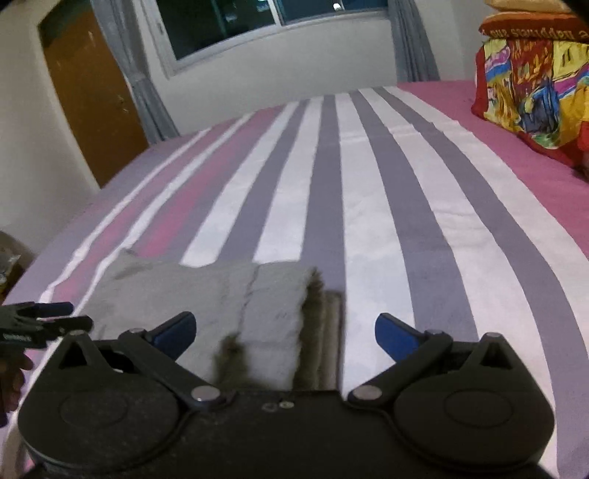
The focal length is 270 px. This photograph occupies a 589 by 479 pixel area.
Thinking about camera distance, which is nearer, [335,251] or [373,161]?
[335,251]

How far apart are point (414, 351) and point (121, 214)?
62.4cm

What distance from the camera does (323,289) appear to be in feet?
0.73

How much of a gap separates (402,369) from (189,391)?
0.06 m

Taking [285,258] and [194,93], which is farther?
[194,93]

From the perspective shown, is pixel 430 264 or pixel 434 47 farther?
pixel 434 47

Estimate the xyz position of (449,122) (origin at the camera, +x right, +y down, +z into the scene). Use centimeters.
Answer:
(34.1, -27.6, 44.6)

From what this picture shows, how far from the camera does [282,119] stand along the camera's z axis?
28.80 inches

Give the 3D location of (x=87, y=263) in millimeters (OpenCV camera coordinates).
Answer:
(-361, 16, 400)

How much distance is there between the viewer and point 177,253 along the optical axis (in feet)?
1.09

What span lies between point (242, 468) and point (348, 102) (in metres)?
0.88

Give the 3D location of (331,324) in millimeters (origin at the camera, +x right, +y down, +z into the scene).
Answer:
(34, 52, 197)

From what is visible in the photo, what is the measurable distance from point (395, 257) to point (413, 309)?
0.193 feet

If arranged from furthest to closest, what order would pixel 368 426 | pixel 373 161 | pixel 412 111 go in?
pixel 412 111 → pixel 373 161 → pixel 368 426

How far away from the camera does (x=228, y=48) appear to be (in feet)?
4.60

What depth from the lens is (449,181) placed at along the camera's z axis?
0.957 ft

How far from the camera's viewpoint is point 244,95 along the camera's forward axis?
5.295 ft

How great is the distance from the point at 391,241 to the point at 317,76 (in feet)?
5.59

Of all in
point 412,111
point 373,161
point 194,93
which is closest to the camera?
point 373,161

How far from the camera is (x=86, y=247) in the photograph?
1.533 ft

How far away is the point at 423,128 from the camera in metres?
0.44

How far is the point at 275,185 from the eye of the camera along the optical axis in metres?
0.40

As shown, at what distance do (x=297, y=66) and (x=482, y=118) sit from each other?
1421 millimetres
